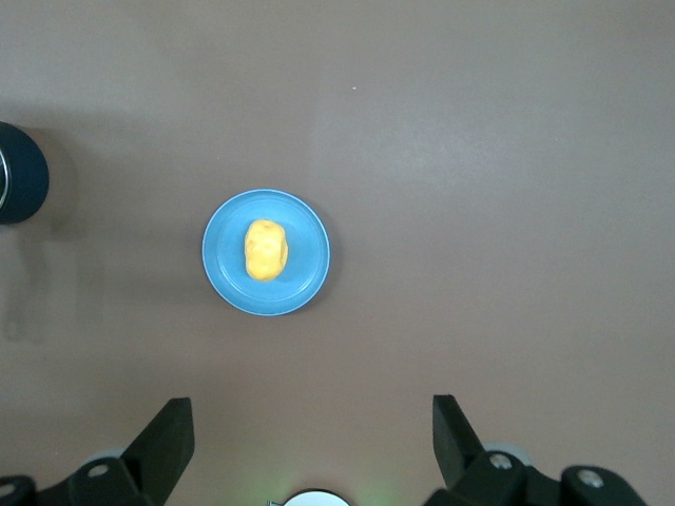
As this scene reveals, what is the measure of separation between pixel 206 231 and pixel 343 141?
0.822 feet

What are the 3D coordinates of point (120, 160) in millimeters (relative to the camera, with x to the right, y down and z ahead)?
(-344, -147, 636)

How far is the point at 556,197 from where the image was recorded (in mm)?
624

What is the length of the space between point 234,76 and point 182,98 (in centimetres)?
8.7

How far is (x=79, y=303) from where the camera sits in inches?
26.56

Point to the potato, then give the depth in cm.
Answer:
[266,250], 59.3 cm

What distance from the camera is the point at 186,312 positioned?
0.671m

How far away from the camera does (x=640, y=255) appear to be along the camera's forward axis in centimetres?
63.4

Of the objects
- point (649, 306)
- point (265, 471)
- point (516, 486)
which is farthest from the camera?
point (265, 471)

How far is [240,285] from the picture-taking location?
64.9 centimetres

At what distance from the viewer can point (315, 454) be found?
2.314ft

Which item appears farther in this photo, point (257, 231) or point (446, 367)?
point (446, 367)

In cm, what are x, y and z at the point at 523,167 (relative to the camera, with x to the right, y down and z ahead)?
(27.9, -13.4, 61.9)

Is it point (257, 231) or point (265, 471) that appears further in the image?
point (265, 471)

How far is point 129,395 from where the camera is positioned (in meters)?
0.698

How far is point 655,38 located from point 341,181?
1.630 feet

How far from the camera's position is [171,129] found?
0.626m

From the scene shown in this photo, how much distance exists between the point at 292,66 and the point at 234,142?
0.469ft
